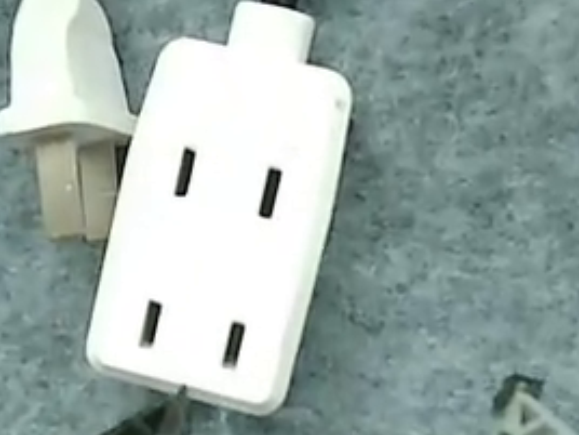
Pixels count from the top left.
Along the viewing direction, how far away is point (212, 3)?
5.9 in

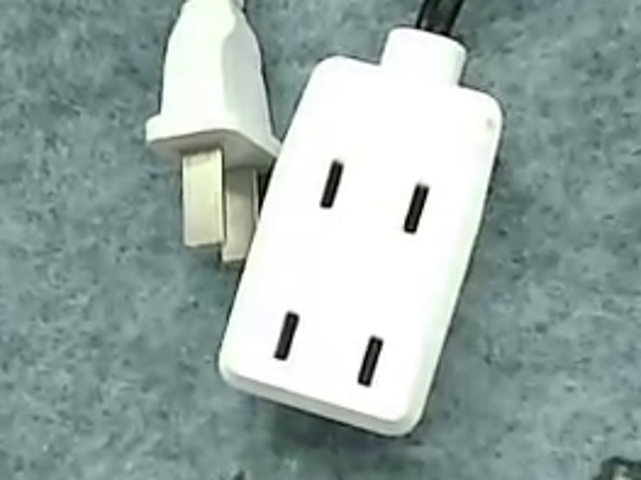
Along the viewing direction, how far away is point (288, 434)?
6.7 in

